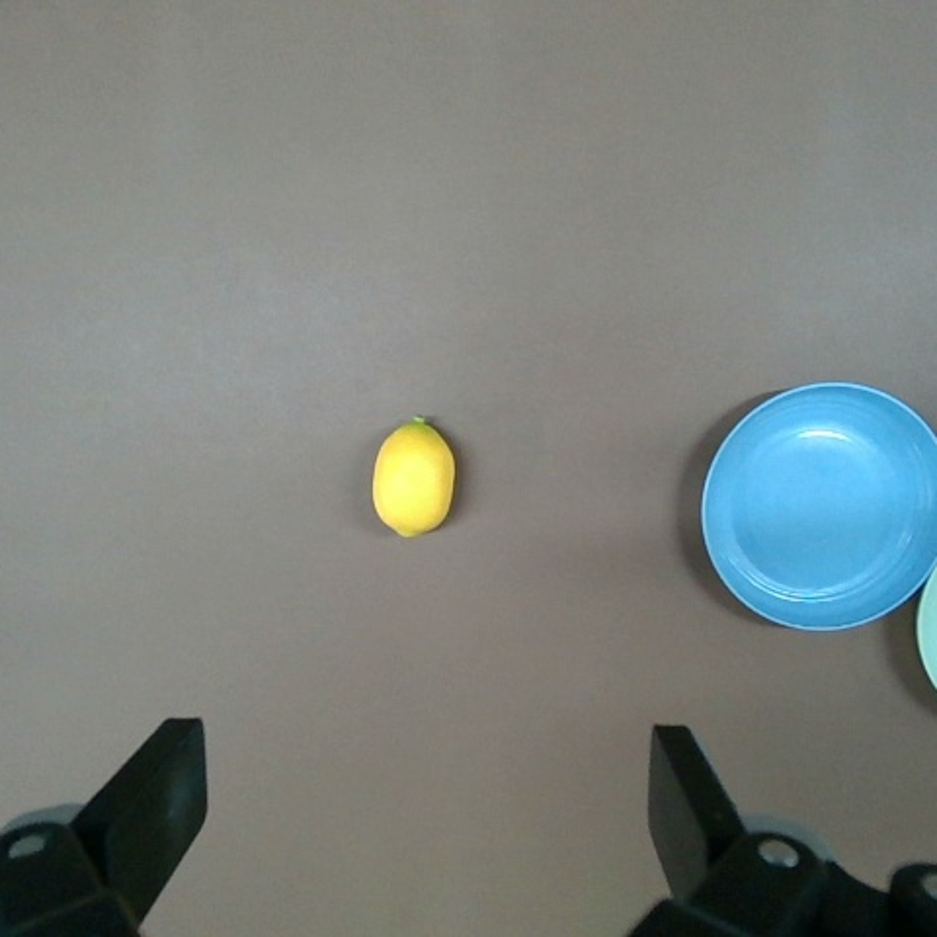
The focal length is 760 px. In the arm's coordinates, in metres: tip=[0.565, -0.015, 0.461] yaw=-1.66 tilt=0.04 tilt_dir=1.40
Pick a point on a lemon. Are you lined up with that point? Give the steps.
Lemon: pixel (412, 487)
Where the gripper would land: (485, 504)
Error right in the image ≈ -0.052 m
Error up in the image ≈ 0.020 m
Image right, in the arm's axes = (cos(yaw), sin(yaw)) = (cos(-1.66), sin(-1.66)) = (-0.089, -0.996)
Image up, in the arm's axes = (-sin(yaw), cos(yaw)) = (0.996, -0.089)
Move = error right × image right + error up × image up = -0.052 × (-0.089, -0.996) + 0.020 × (0.996, -0.089) = (0.025, 0.050) m
New position = tip + move = (0.565, -0.015) + (0.025, 0.050) = (0.590, 0.035) m
Distance to move = √(0.025² + 0.050²) = 0.056 m
Lined up (within 0.02 m)? 0.056 ≥ 0.02, so no
